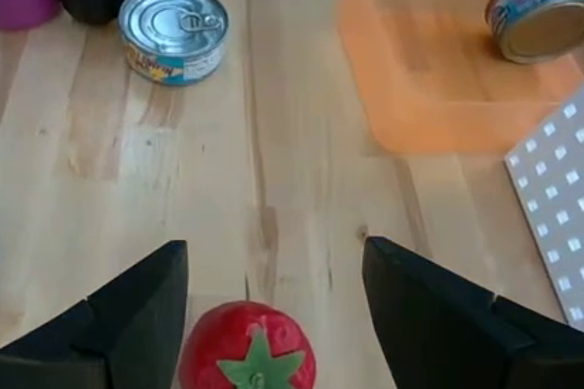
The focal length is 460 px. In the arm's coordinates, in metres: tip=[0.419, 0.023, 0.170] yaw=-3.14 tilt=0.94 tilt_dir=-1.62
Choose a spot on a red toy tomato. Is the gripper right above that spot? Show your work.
Red toy tomato: pixel (249, 365)
Spot straight below the gripper: (244, 369)
Error right in the picture ~ 0.002 m
Error up in the picture ~ 0.002 m
Picture right, in the arm's axes = (cos(yaw), sin(yaw)) = (cos(-3.14), sin(-3.14)) = (-1.000, -0.002)
Picture up, in the arm's axes = (-sin(yaw), cos(yaw)) = (0.002, -1.000)
Move = error right * picture right + error up * picture up = 0.002 * (-1.000, -0.002) + 0.002 * (0.002, -1.000) = (-0.002, -0.002) m
Target = tip + move = (0.419, 0.023) + (-0.002, -0.002) = (0.417, 0.021) m
Length of the move = sqrt((-0.002)**2 + (-0.002)**2) = 0.003 m
Lined up (within 0.02 m)? 0.003 < 0.02, so yes
